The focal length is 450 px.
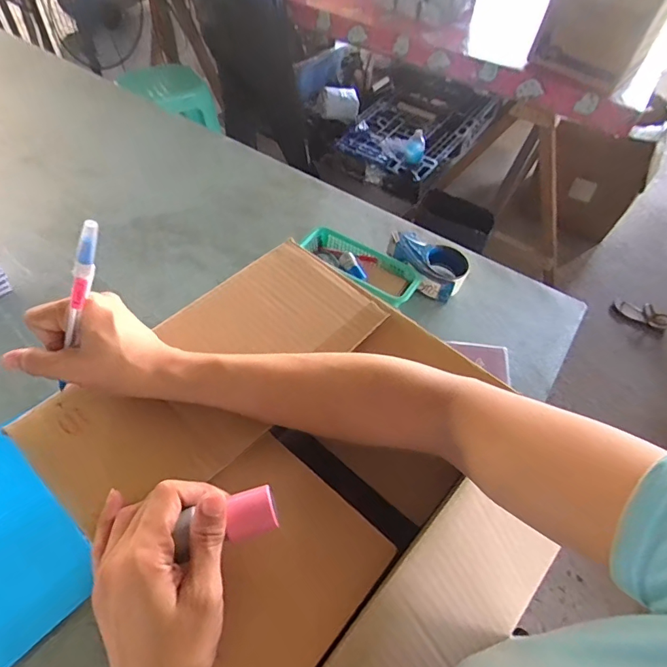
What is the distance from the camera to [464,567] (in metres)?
0.339

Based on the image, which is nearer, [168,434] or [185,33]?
[168,434]

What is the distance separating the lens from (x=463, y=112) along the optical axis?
2.346 meters

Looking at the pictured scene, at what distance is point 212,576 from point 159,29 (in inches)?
111.15

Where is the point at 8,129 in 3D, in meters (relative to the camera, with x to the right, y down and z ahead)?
(-0.831, -0.522, 1.161)

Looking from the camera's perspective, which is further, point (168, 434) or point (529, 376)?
point (529, 376)

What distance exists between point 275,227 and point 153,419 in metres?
0.689

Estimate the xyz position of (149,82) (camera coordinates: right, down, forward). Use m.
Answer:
(-0.792, -1.081, 1.950)

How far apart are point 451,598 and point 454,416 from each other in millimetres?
134

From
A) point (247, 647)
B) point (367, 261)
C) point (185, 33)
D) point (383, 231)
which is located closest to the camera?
point (247, 647)

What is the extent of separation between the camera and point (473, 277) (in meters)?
0.879

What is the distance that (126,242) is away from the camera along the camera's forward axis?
2.983 feet

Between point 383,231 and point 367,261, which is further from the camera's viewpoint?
point 383,231

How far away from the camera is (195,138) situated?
3.825 ft

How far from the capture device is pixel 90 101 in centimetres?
127.5

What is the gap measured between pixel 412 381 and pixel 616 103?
1.560 metres

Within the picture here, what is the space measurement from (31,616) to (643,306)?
266.8 cm

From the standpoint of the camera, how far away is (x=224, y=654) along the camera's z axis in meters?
0.270

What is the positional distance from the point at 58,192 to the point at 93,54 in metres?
1.723

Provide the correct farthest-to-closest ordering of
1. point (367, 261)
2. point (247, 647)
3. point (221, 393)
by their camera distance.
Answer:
1. point (367, 261)
2. point (221, 393)
3. point (247, 647)

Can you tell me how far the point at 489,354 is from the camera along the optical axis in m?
0.772

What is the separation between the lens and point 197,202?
39.26 inches

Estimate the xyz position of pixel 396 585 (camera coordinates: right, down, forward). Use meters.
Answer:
(0.042, 0.168, 0.302)
